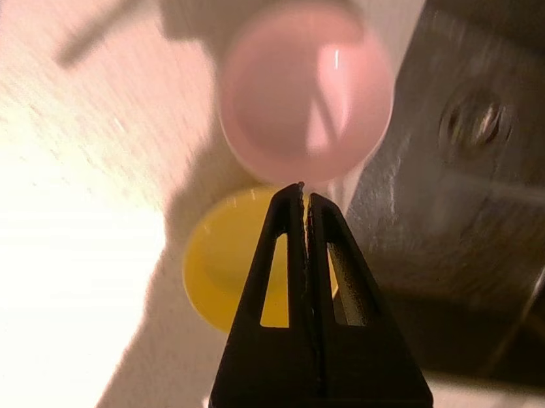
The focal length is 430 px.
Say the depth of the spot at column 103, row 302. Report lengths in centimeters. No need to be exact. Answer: Roughly 36 centimetres from the viewpoint.
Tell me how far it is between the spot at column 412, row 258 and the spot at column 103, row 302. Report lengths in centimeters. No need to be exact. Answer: My estimate is 47 centimetres.
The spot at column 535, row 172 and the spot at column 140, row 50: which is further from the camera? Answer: Looks like the spot at column 535, row 172.
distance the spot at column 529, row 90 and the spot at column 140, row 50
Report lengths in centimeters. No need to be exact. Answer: 58 centimetres or so.
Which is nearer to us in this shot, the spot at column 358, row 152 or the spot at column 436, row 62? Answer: The spot at column 358, row 152 is nearer.
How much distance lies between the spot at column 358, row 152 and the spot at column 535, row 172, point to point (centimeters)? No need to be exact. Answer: Roughly 47 centimetres.
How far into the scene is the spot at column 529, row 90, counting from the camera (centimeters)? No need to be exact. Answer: It's 64 centimetres away.
